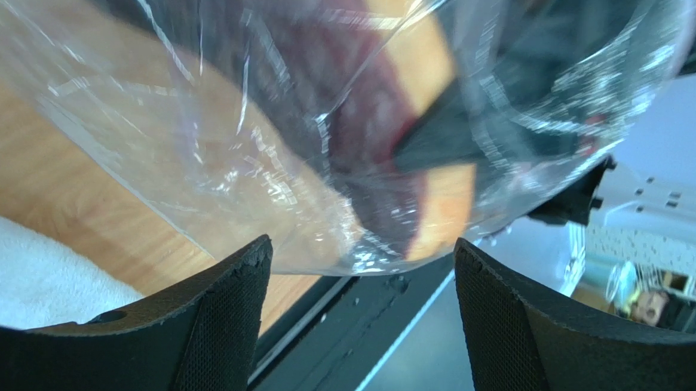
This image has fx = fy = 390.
Work out how far point x=529, y=139 is from the camera's viewpoint. Measure in cm.
Answer:
18.3
quick check: point x=625, y=33 or point x=181, y=268 closer to cam?
Answer:
point x=625, y=33
Work out which of point x=69, y=285 and point x=284, y=314 is closer to the camera.
Answer:
point x=69, y=285
point x=52, y=163 vs point x=505, y=236, which is further away
Answer:
point x=505, y=236
In three-dimensional space, how far apart are point x=284, y=314 and point x=505, y=236? Measure in cm.
Answer:
41.1
